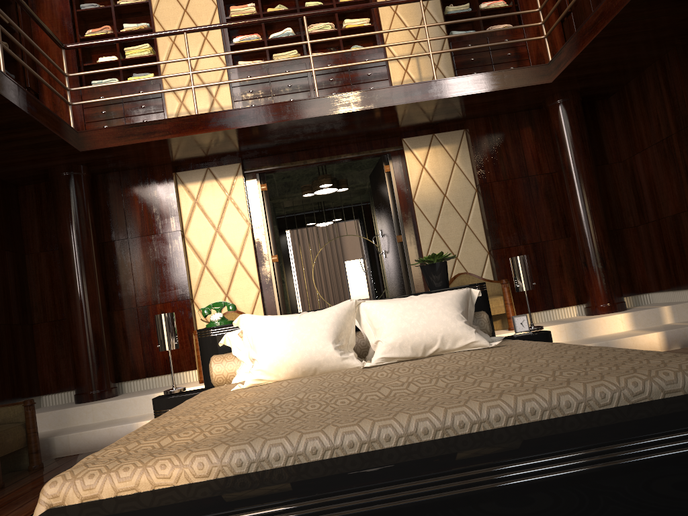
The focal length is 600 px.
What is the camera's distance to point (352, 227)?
734cm

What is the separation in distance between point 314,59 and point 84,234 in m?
2.61

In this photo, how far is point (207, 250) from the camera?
17.5 ft

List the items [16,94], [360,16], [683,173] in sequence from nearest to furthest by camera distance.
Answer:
[16,94]
[683,173]
[360,16]

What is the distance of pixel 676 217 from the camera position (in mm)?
4802

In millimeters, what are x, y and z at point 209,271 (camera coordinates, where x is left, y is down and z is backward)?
(1201, 117, -5314)

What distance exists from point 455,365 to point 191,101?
437 cm

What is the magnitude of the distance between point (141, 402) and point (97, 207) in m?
1.84

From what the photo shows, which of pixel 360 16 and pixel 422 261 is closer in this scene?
pixel 422 261

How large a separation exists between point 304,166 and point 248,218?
0.74 meters

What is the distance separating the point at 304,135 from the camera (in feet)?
16.9

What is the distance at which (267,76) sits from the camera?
479 centimetres

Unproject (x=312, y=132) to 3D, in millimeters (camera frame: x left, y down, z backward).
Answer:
(267, -1075, -5084)

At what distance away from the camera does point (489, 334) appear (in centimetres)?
291

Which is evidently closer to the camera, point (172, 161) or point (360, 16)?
point (172, 161)

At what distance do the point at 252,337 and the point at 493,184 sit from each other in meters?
3.57

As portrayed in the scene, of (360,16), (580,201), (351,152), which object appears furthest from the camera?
(360,16)

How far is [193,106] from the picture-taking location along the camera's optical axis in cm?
546

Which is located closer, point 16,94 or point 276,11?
point 16,94

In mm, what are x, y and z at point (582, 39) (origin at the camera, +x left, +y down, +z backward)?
(-1704, -1560, -4262)

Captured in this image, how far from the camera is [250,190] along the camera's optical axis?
5.53 metres

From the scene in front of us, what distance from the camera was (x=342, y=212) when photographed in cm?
736

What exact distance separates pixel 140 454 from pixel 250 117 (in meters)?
3.80
